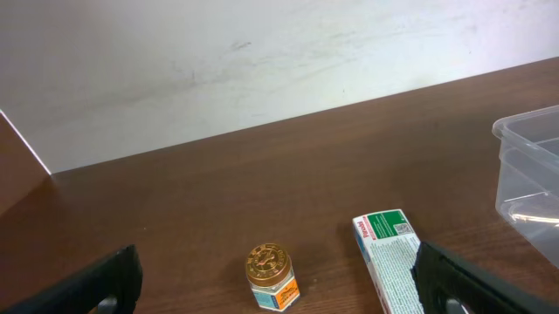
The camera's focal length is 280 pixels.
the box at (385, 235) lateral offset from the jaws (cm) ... right by 10.0
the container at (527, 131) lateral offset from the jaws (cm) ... right by 22.7
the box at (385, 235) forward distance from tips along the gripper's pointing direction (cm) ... 13.7
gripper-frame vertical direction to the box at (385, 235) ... down
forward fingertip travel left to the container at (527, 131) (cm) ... 17.2
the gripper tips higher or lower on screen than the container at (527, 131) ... lower
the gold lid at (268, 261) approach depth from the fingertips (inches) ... 4.2
